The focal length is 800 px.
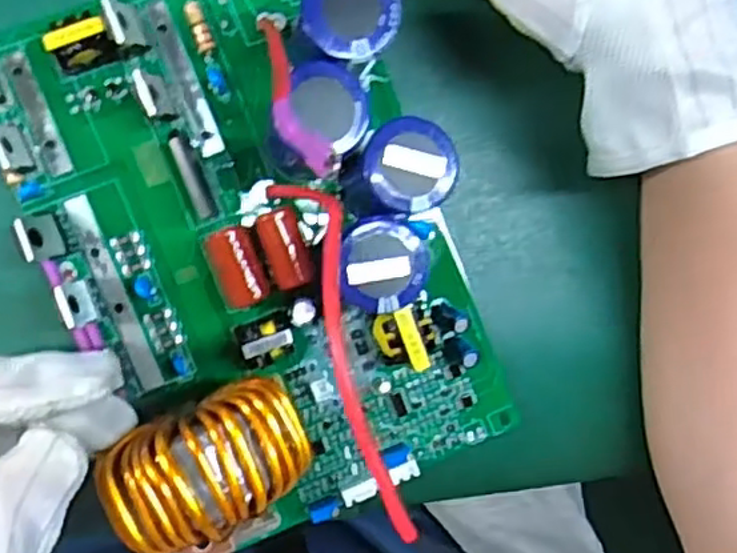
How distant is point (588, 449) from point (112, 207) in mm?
214

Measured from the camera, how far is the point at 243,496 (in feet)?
0.747

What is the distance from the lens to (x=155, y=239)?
28.0 centimetres

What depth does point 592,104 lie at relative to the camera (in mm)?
261

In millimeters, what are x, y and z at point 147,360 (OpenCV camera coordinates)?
(-79, 30, 280)

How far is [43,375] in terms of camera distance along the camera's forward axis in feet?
0.687

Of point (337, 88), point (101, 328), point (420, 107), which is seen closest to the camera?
point (337, 88)

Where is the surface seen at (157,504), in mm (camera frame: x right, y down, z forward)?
(-61, 66, 225)

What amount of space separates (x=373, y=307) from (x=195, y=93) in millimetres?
105

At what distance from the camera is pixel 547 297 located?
314 mm

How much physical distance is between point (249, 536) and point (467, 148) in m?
0.166

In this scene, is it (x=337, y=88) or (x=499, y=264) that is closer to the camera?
(x=337, y=88)

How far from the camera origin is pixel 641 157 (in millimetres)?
258

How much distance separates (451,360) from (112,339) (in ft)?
0.406

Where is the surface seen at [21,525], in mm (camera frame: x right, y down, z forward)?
(-94, 68, 210)

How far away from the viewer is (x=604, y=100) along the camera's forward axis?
25.7 centimetres

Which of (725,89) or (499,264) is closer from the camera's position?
(725,89)

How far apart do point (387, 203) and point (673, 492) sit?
0.178m

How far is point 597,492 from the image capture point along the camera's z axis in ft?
1.717

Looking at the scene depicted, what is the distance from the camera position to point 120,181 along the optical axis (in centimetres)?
27.8

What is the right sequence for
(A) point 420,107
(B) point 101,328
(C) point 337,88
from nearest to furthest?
(C) point 337,88
(B) point 101,328
(A) point 420,107

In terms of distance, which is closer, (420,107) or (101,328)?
(101,328)

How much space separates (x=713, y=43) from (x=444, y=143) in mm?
82
